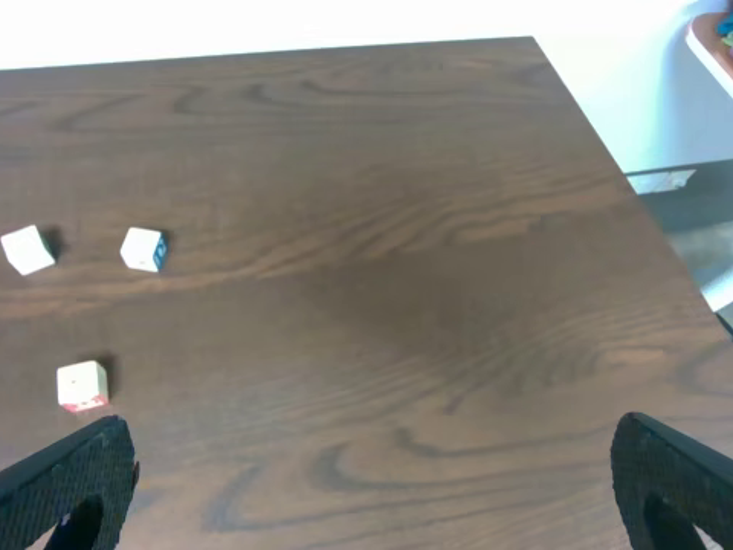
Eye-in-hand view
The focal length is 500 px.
Approach-axis distance from fingertips to the block at (83, 379), please.
Roughly 261 millimetres.
How far are you from the cube at (144, 245)? Measure from the fingertips.
Roughly 443 millimetres.
Tell me the sideways offset of the block at (83, 379) relative to the end effector.
Left: 236 millimetres.
